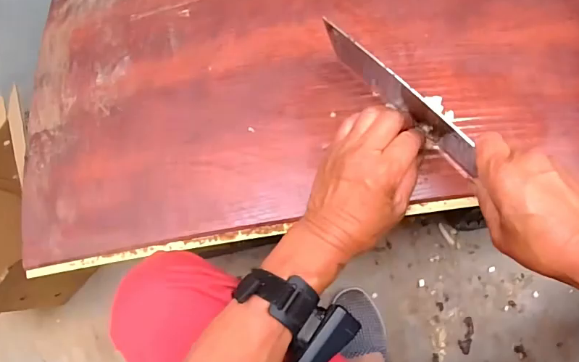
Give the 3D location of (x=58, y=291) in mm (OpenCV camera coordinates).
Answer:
(-433, 173, 718)

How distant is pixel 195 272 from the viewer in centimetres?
34.8

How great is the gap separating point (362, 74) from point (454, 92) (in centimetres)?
9.0

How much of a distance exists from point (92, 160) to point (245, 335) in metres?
0.276

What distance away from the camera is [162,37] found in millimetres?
476

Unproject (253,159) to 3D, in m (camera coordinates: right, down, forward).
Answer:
(-0.034, -0.020, 0.421)

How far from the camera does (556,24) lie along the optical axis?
15.85 inches

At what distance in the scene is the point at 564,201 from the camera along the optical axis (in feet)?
0.770

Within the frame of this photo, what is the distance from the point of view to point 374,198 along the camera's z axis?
1.091 feet

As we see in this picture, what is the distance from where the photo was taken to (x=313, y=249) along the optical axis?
338 mm

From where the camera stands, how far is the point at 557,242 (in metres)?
0.231

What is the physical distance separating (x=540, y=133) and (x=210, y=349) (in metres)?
0.350

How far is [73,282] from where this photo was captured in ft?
2.426

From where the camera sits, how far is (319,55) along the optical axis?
43.5 centimetres

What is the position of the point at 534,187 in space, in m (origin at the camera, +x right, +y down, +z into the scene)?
(0.149, 0.001, 0.245)
